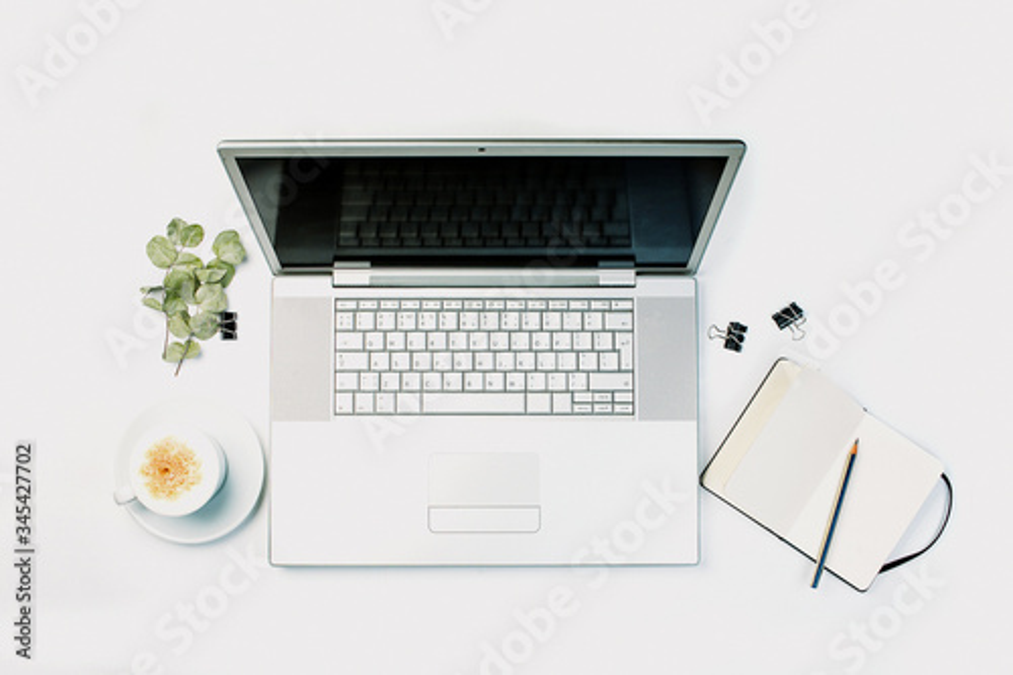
How far off is the eucalyptus sprig from whoever took this picture? [m] Use a full sentence. Seen from the camera, the eucalyptus sprig lies at a depth of 0.942 metres.
Could you tell me how far apart the open notebook at (811, 469) and the eucalyptus sprig at (191, 286) really are? [m] Use a full sentence. Measured in 3D, the distance from the open notebook at (811, 469) to the eucalyptus sprig at (191, 286) is 0.599 metres.
Looking at this photo, what's the depth of the open notebook? [m] Use a full sentence. The distance from the camera to the open notebook is 0.937 metres.
What's the range from the camera to the white saucer? [m] Use a full sentence. The white saucer lies at roughly 0.944 metres from the camera.
I want to know how far the white coffee cup is from the camera. [m] Use a full sentence. The white coffee cup lies at roughly 0.897 metres from the camera.
What's the depth to the laptop at (483, 347)? [m] Use a full sentence. From where the picture was taken, the laptop at (483, 347) is about 0.928 metres away.
What's the range from the camera to the laptop keyboard? [m] Use a full sentence. Measured from the camera, the laptop keyboard is 0.927 metres away.
distance the laptop at (483, 347) and the laptop keyboard at (485, 357)
[m] Use a full sentence. Taking depth into account, the laptop at (483, 347) and the laptop keyboard at (485, 357) are 0.009 metres apart.
